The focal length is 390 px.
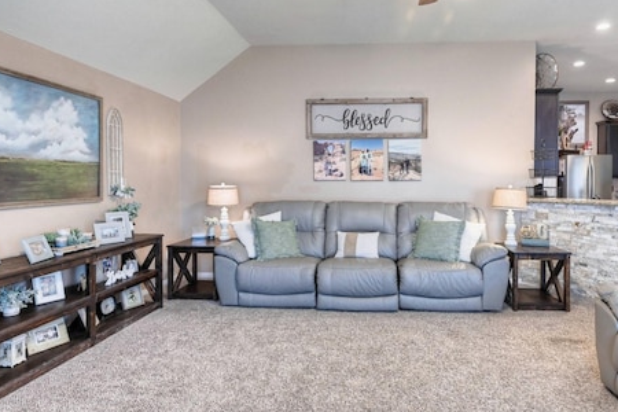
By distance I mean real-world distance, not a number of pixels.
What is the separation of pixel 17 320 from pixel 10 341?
0.17m

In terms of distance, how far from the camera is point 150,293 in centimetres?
408

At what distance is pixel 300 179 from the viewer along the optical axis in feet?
15.9

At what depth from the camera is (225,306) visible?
3.98 m

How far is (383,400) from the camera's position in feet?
7.25

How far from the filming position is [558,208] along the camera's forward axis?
13.3 feet

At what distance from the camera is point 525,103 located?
423cm

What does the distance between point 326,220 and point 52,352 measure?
100 inches

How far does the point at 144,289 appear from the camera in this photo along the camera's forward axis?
423 centimetres

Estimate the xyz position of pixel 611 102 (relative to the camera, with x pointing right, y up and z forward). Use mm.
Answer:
(5409, 1851, 6293)

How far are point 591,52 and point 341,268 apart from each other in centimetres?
415

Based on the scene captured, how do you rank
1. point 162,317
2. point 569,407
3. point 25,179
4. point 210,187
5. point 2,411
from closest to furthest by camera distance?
point 569,407 → point 2,411 → point 25,179 → point 162,317 → point 210,187

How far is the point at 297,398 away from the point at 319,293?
1.49 m

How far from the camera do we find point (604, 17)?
345 cm

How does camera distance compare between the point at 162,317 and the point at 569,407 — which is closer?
the point at 569,407

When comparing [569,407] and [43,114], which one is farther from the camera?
[43,114]

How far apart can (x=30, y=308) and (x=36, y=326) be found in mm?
255

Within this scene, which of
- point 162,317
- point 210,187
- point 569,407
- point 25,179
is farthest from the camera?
point 210,187

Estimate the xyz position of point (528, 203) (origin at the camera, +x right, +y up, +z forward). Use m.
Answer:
(2.51, 0.02, 4.20)

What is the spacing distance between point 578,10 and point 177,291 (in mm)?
4865

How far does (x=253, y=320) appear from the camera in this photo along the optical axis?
11.8 feet

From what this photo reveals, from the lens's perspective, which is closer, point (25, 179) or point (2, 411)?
point (2, 411)

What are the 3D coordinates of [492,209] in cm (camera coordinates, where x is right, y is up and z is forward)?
(217, -4, 439)
